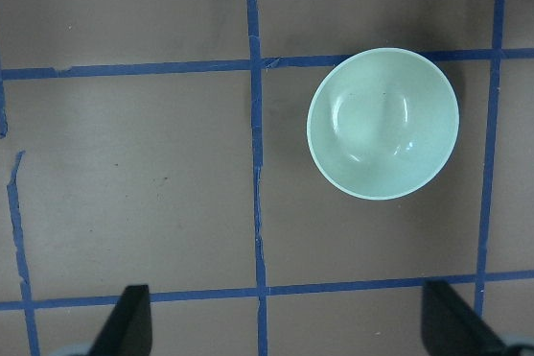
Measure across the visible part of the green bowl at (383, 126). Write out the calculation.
True span ≈ 13.6 cm
Edges: (383, 48), (383, 199)
Span in pixels = 199 - 48 = 151 px
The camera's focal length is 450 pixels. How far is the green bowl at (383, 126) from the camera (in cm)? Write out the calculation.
Depth = focal length * true span / span in pixels = 450 * 13.6 / 151 = 40.5 cm
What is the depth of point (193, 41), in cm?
42.7
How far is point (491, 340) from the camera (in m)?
0.11
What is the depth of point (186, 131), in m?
0.44
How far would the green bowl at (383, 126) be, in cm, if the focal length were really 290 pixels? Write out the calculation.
Depth = focal length * true span / span in pixels = 290 * 13.6 / 151 = 26.1 cm
